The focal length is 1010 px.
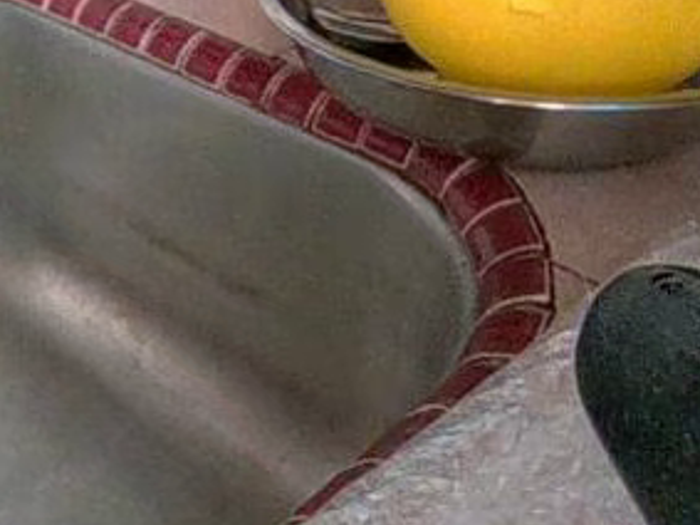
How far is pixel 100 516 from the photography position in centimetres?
35.9

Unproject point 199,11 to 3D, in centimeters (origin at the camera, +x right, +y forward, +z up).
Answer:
(-5.5, 35.7, 9.1)

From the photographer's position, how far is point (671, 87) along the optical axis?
0.272 meters

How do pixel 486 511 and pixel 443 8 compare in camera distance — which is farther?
pixel 443 8

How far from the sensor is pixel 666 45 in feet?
0.840

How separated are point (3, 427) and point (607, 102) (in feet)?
0.861

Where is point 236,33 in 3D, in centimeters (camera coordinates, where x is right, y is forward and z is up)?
(-4.0, 34.3, 8.0)

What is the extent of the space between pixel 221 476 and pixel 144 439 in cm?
3.5

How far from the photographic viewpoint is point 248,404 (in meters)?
0.377

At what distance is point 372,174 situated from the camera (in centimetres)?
30.0

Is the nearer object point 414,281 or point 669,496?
point 669,496

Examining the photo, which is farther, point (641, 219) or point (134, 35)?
point (134, 35)

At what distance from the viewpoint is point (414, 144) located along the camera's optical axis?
0.961 feet

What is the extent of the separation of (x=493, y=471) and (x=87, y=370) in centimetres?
26.4

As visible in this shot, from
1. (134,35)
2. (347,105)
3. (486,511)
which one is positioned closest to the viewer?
(486,511)

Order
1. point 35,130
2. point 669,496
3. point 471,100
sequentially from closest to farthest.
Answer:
point 669,496 < point 471,100 < point 35,130

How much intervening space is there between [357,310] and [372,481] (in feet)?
0.491

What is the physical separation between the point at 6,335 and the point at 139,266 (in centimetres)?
7.3

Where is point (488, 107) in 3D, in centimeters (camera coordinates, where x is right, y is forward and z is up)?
(3.4, 25.2, 3.8)

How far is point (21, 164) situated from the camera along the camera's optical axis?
41.2 centimetres

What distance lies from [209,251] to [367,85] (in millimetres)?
124

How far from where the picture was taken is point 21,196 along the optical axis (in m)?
0.421

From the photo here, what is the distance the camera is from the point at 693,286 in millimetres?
99
